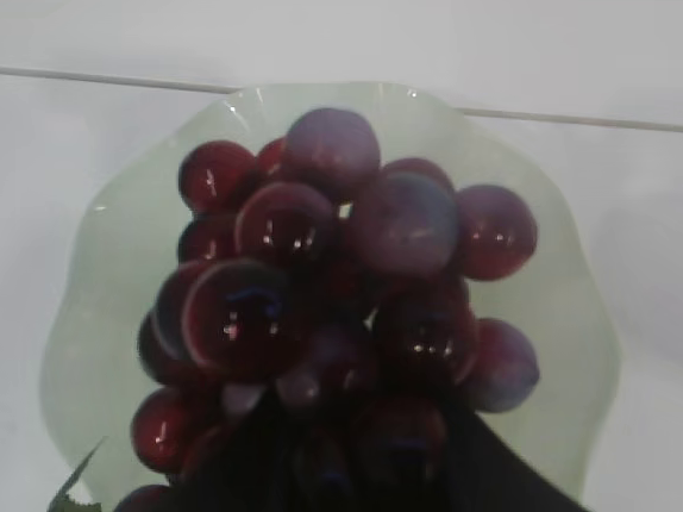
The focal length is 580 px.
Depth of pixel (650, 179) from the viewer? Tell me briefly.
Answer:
Pixel (650, 179) sits about 299 mm away.
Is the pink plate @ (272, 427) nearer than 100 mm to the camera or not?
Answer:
There isn't a pink plate in this view.
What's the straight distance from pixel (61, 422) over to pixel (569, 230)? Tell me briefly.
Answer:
The distance is about 252 mm.
